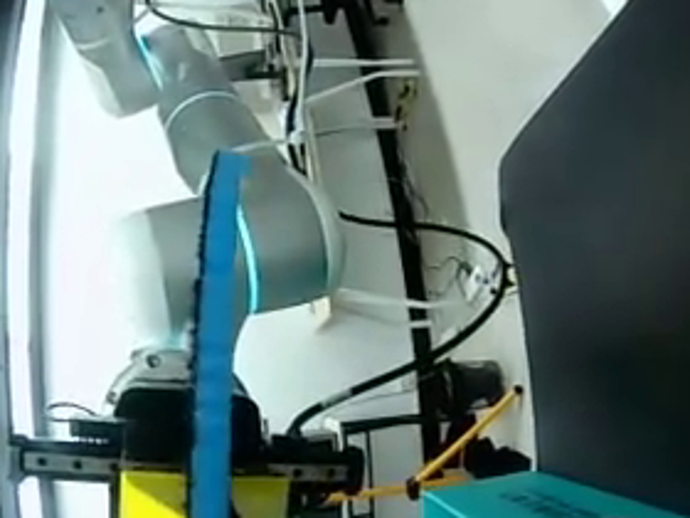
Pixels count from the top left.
### Where along the depth axis is the point at 592,316, counting from the camera?
approx. 1.6 ft

### Where along the depth axis is the point at 274,77, counting from the camera?
approx. 10.5 ft

### Where along the depth axis is the point at 368,299, counting from the camera?
approx. 9.8 ft

### Where along the depth axis is the point at 136,178, counting from the camera?
approx. 10.5 ft

### Where along the depth axis is the point at 499,124, counting from the camera?
approx. 7.0 ft

